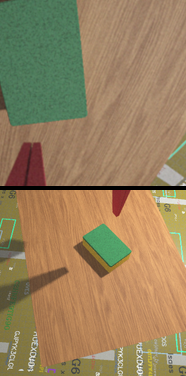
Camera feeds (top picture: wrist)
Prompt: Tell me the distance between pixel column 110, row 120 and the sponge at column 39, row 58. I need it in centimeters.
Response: about 11.0 centimeters

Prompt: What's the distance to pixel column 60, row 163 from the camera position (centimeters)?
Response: about 27.1 centimeters

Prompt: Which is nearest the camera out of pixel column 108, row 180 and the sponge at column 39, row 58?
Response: the sponge at column 39, row 58

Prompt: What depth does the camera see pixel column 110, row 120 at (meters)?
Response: about 0.257 meters

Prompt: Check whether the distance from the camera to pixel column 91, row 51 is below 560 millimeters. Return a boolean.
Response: true

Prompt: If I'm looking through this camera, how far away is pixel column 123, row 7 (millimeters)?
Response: about 212 millimeters

